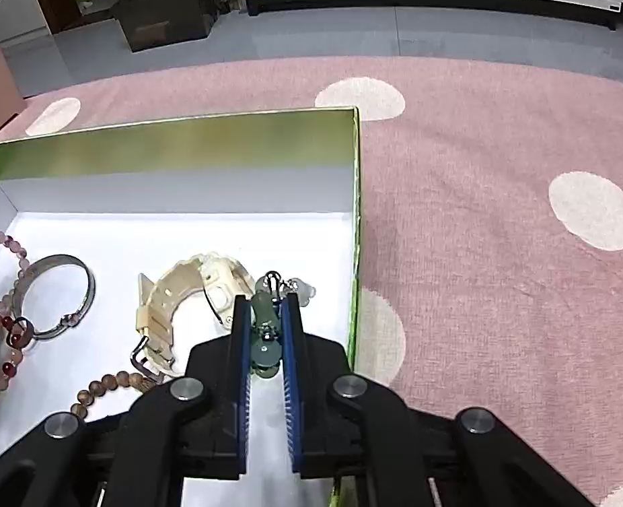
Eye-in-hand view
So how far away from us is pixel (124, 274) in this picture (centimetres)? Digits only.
23.1
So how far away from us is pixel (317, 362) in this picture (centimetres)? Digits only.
9.7
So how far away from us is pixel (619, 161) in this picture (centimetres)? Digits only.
24.3
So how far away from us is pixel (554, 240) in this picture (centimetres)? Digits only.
21.4
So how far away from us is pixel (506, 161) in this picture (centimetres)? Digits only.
25.6
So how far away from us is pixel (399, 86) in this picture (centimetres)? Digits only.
31.9
